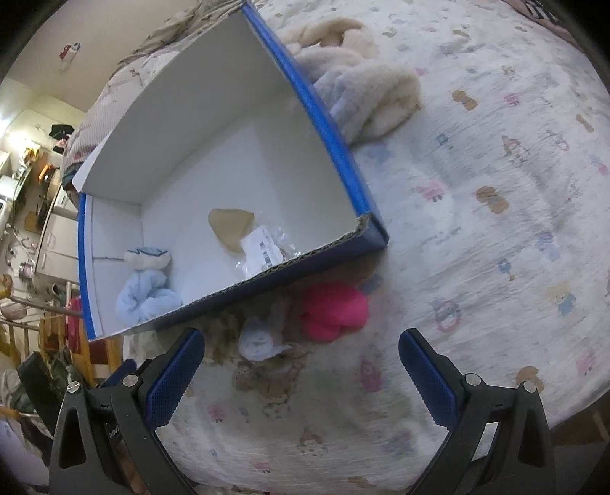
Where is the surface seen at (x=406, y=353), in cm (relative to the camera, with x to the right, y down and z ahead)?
(4.9, 4.2, 9.8)

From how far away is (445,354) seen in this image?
5.23 inches

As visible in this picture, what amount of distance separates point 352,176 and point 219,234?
18.1 centimetres

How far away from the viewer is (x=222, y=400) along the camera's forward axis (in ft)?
0.682

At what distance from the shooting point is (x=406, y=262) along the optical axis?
161mm

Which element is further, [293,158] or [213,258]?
[213,258]

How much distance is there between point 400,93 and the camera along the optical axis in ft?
0.506

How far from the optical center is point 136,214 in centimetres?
31.7

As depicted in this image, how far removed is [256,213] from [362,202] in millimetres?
168

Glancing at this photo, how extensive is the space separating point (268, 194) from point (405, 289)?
149mm

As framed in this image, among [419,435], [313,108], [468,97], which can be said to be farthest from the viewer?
[468,97]

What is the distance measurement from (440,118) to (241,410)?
34.2 cm

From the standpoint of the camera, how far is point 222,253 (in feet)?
0.779

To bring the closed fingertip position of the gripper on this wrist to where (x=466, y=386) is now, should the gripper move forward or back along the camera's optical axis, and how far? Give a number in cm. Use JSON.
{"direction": "back", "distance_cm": 7.1}

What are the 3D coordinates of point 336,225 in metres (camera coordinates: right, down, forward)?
(0.027, -0.032, 0.190)

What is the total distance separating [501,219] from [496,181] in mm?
33

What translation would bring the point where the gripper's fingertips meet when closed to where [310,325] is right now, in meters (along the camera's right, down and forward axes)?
(0.004, 0.008, 0.040)

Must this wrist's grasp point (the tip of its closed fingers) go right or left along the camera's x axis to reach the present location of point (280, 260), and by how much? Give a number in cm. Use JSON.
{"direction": "left", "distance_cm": 2.1}

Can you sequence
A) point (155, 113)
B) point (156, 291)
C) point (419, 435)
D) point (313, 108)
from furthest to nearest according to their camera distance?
1. point (156, 291)
2. point (155, 113)
3. point (419, 435)
4. point (313, 108)

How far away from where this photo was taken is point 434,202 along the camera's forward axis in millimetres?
159

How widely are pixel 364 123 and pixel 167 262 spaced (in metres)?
0.275

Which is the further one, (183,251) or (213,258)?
(183,251)

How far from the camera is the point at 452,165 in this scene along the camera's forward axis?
154 mm

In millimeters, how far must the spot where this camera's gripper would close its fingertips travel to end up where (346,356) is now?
59

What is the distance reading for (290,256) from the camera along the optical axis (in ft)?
0.656

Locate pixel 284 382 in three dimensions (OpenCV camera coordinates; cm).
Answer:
(-1.6, 10.2, 18.3)

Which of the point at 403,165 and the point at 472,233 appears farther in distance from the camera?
the point at 403,165
